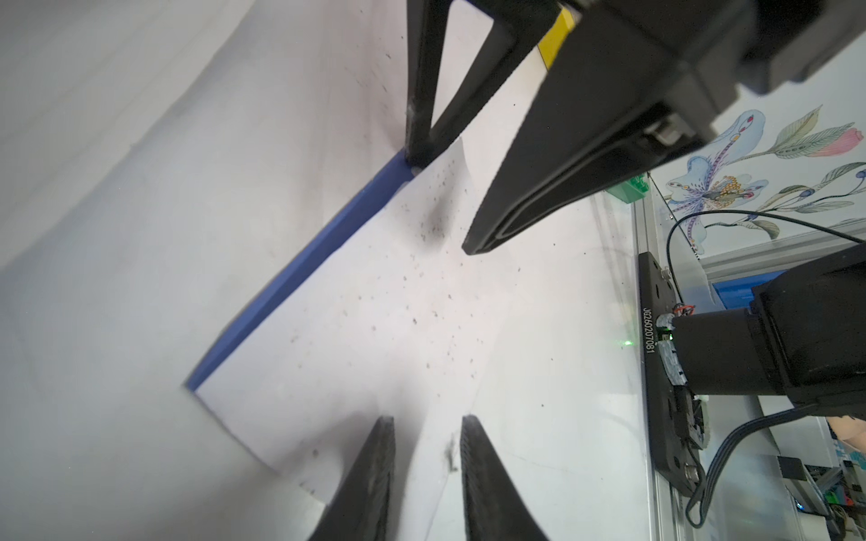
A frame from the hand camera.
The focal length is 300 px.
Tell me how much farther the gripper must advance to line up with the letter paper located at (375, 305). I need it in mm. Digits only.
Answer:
30
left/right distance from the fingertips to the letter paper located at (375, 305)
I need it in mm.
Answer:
left by 20
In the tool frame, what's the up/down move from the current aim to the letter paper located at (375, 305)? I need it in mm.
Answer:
up by 26
